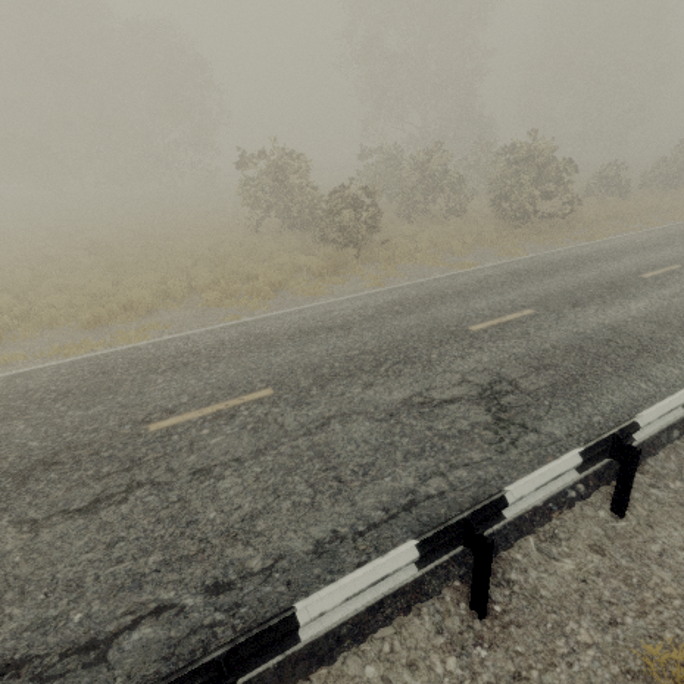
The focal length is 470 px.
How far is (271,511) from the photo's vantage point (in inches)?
191

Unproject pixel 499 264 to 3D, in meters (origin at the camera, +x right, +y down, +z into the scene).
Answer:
(4.68, -2.30, 13.85)

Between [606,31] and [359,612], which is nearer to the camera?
[359,612]

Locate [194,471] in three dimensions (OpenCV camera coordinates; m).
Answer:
(-1.69, 1.50, 5.46)

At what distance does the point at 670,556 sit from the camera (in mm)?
4297

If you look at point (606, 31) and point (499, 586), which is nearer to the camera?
point (499, 586)

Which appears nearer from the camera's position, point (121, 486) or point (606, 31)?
point (121, 486)

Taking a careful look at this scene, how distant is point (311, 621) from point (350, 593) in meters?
0.32

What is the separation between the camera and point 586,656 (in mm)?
3518

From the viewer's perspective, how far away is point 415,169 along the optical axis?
21206 mm

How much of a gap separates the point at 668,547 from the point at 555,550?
3.60ft

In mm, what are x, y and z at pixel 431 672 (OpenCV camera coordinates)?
(680, 2498, 3478)

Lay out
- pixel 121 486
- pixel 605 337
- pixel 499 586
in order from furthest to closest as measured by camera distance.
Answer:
pixel 605 337 > pixel 121 486 > pixel 499 586

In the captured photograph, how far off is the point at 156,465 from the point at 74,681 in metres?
2.40

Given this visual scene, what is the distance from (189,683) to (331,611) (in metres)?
0.99

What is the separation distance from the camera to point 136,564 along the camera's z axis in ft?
14.2

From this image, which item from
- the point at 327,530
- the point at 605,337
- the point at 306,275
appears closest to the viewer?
the point at 327,530

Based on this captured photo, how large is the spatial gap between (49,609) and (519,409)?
5598mm

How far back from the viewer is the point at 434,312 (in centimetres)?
996
